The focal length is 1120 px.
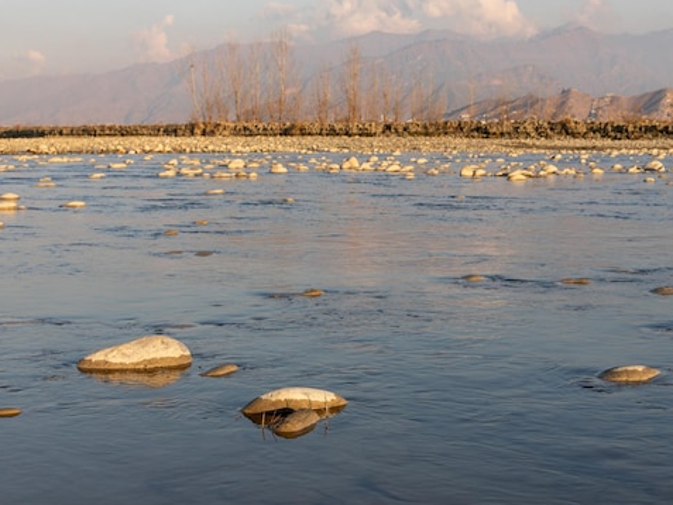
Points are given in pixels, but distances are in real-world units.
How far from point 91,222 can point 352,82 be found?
6262 cm

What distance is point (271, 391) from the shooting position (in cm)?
678

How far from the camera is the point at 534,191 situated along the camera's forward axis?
2440 cm

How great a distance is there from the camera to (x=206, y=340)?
8567 millimetres

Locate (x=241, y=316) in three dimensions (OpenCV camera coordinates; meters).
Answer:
(-0.80, 0.55, 9.54)

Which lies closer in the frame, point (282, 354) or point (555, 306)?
point (282, 354)

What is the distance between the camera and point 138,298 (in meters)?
10.5

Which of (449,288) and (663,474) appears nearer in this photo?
(663,474)

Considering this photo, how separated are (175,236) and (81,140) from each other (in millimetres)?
52240

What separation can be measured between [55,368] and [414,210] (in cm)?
1256

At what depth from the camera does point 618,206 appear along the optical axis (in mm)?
20611

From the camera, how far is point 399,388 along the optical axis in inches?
280

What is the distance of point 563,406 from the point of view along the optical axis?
21.9ft

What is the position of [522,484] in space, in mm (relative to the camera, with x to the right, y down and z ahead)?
(884, 1102, 5333)

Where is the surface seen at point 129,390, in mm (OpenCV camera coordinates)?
(-1320, 876, 7123)

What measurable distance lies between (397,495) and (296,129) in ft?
222

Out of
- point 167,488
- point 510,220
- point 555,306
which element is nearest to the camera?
point 167,488

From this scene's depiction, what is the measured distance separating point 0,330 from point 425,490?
485cm

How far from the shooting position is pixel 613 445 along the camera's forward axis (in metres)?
5.95

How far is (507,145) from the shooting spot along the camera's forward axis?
54.9 m

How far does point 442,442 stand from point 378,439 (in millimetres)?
341

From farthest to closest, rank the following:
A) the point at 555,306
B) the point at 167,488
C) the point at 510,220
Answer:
the point at 510,220, the point at 555,306, the point at 167,488

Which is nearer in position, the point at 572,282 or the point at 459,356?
the point at 459,356
